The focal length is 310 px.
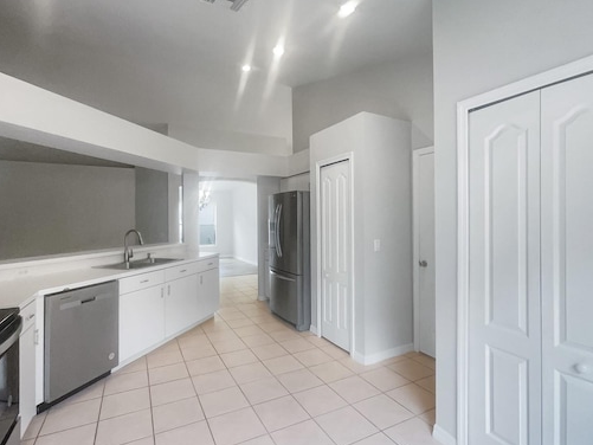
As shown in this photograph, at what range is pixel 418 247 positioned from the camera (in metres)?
3.22

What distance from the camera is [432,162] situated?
3.06 metres

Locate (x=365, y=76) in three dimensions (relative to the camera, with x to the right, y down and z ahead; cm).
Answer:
(83, -175, 373)

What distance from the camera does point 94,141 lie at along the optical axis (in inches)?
111

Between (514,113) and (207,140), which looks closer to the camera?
(514,113)

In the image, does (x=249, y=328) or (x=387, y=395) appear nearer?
(x=387, y=395)

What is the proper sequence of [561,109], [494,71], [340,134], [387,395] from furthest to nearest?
[340,134] > [387,395] > [494,71] > [561,109]

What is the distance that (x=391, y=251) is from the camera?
3152 mm

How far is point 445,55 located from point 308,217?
231 centimetres

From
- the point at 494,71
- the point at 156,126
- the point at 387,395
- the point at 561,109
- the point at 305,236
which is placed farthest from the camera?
the point at 156,126

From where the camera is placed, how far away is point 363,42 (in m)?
3.00

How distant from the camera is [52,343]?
2.24 metres

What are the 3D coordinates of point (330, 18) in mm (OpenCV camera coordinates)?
(288, -1700, 2600)

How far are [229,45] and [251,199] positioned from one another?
265 inches

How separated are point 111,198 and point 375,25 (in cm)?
636

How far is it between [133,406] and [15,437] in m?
0.77

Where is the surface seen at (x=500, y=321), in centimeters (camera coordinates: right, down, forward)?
(110, 54, 167)

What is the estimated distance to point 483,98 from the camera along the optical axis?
173 centimetres

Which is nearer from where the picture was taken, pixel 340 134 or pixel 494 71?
pixel 494 71

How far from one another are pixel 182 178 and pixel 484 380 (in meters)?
4.64

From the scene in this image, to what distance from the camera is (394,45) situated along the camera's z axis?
3.04 m

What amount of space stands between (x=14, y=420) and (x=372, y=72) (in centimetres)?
417

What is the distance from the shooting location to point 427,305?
316cm
